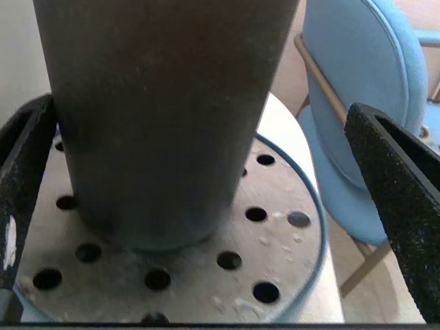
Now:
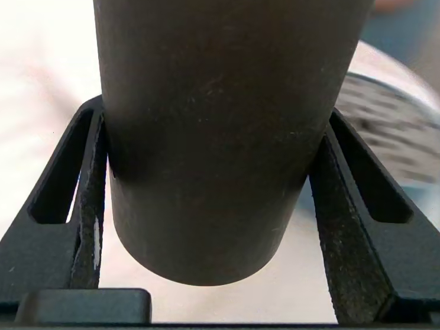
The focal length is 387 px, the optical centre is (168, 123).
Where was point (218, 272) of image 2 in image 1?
on the gripper
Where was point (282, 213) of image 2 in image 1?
on the gripper
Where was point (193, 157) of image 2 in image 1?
on the gripper
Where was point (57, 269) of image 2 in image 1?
on the gripper
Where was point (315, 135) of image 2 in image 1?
on the gripper
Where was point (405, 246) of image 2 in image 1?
on the gripper
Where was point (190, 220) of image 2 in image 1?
on the gripper
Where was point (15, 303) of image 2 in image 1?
on the gripper
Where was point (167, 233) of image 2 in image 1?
on the gripper
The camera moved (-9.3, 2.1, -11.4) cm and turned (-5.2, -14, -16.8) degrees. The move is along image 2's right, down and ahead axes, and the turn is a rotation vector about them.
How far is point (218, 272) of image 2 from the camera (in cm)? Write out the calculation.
Same point in image 1: it moves with the camera, so can't triangulate
Depth by eye ~ 11.4 cm
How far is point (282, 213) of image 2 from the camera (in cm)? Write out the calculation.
Same point in image 1: it moves with the camera, so can't triangulate
Depth by eye ~ 10.9 cm
